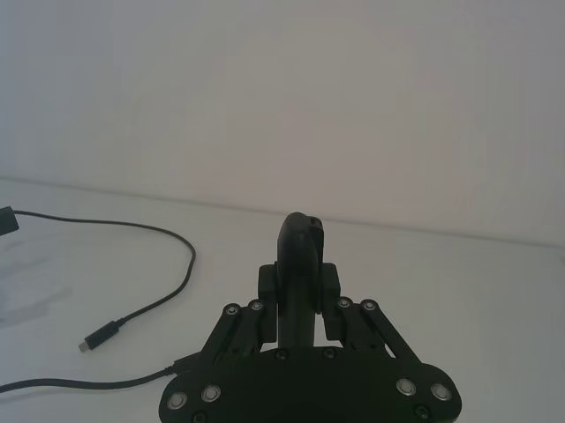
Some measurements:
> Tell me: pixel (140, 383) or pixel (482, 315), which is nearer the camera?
That's pixel (140, 383).
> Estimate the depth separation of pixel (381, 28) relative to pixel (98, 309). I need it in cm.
Depth difference is 9.1 centimeters.
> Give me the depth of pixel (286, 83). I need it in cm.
The depth is 48.6 centimeters.
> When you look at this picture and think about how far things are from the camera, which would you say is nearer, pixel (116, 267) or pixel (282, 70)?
Pixel (116, 267), by the look of it.
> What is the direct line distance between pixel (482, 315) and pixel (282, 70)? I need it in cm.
It comes to 38.8 centimeters.
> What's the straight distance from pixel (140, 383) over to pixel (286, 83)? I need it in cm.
40.0 centimeters
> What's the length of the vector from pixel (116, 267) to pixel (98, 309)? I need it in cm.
I get 6.6 centimeters.
